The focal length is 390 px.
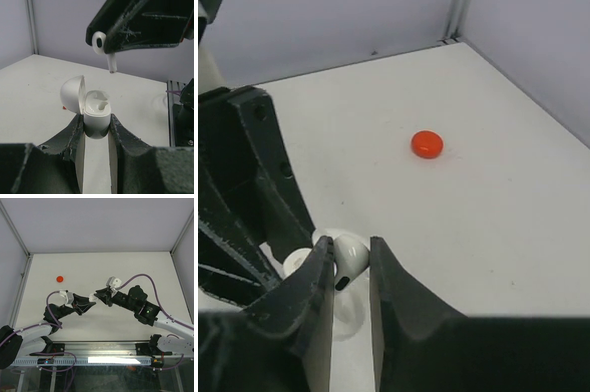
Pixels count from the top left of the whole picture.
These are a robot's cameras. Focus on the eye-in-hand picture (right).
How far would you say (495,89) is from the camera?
74.6cm

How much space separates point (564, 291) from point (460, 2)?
0.635 m

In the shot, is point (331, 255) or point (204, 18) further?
point (204, 18)

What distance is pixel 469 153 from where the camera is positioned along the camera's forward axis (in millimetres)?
624

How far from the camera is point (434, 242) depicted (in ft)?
1.668

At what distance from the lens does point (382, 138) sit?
61.5 centimetres

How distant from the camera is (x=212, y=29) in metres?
0.635

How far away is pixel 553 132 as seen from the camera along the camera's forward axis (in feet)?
2.269

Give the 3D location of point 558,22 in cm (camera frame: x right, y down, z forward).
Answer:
(27.3, -29.0, 67.8)

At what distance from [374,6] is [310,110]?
286 millimetres

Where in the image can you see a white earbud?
(354, 257)

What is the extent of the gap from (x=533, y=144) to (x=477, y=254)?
253 millimetres

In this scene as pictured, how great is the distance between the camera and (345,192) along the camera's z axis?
21.07 inches

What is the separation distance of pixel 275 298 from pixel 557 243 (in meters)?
0.516

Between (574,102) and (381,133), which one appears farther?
(574,102)

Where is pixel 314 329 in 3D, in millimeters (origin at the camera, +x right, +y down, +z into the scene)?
(-14, 23, 65)

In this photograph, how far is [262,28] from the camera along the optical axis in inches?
26.79

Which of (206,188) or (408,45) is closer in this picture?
(206,188)
